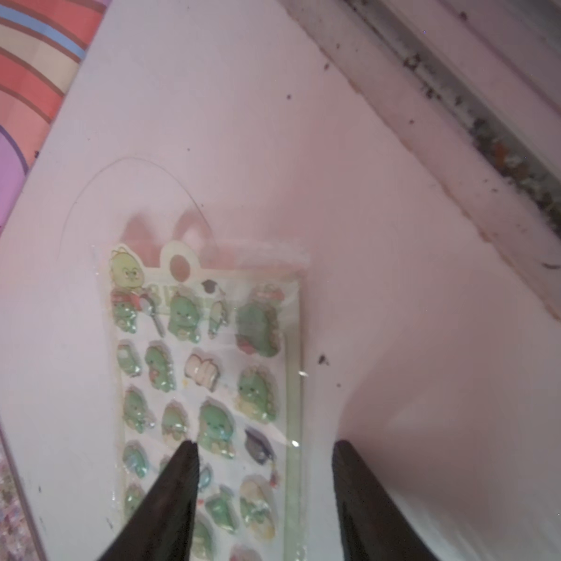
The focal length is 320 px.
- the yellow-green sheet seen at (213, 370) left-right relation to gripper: Left.
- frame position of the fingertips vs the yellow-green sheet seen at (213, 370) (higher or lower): Lower.
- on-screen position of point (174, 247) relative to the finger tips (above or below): Above.
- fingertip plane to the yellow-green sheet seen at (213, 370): 35 mm.
